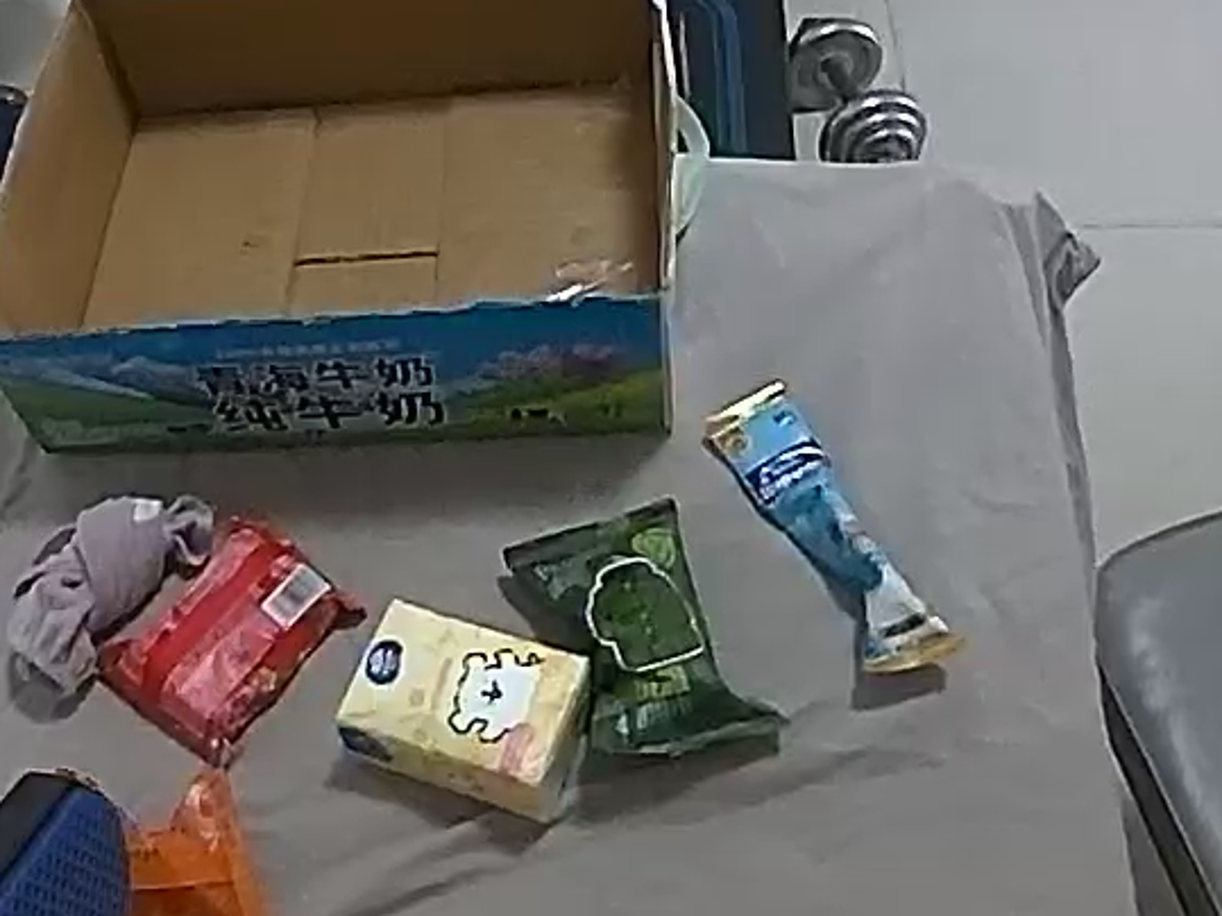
**If the robot turns its camera a little to the right, does the red packet at [230, 633] move toward the middle of the view?
A) no B) yes**
A) no

**Splitting the image down the middle and listing items per half, on which half's list, right or left, does the grey cloth at [100, 583] not appear?
A) right B) left**
A) right

**To centre the orange packet at [196, 878] in view, should the wrist camera pan left or right?
A) right B) left**
B) left

**If the picture were reflected across its vertical centre line, is the yellow tissue pack then to the right or left of the orange packet at [196, 878]?
A) right B) left**
B) left

**To push the red packet at [230, 633] toward the yellow tissue pack, should I put my hand on the left or right side of the red packet at [230, 633], as seen from the camera?
A) left B) right**
A) left

